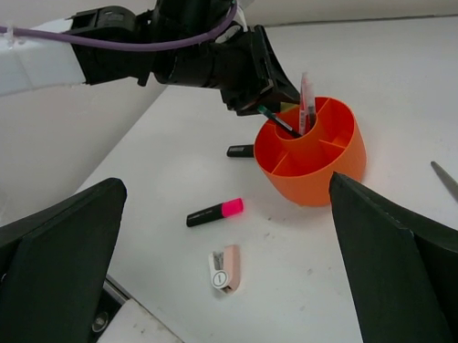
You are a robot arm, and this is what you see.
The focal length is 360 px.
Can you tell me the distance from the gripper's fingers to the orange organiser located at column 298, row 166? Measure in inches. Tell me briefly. The orange organiser located at column 298, row 166 lies roughly 14in from the fingertips.
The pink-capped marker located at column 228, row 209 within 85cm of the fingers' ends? Yep
